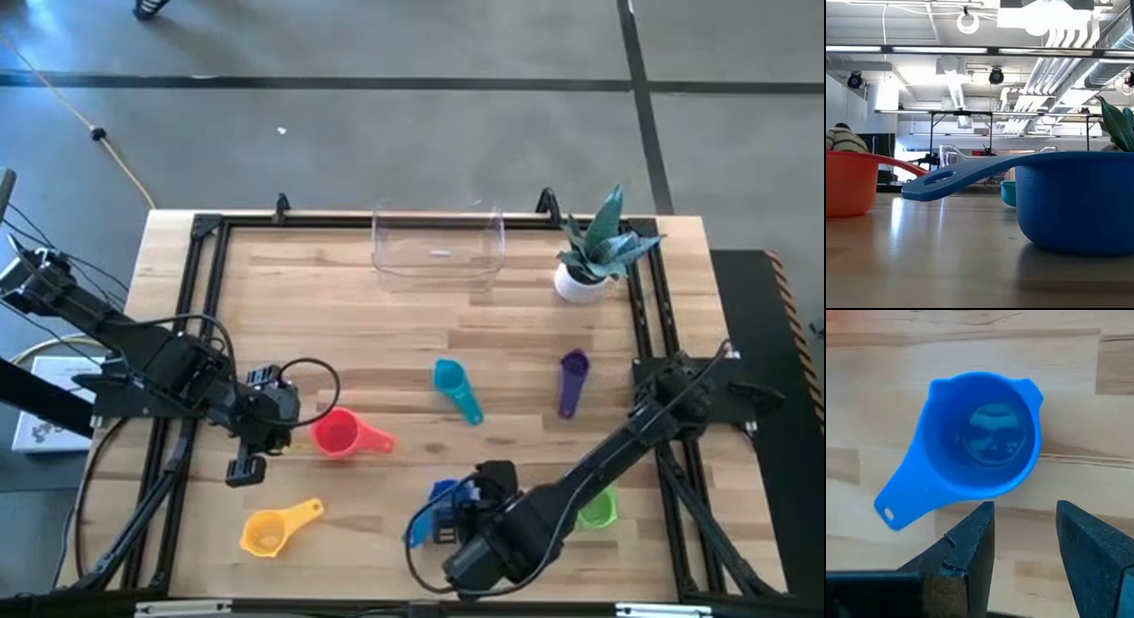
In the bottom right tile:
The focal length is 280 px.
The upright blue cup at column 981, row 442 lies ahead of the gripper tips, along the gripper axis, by 11.0 cm.
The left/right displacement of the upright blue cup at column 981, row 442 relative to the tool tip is 2.7 cm to the left.
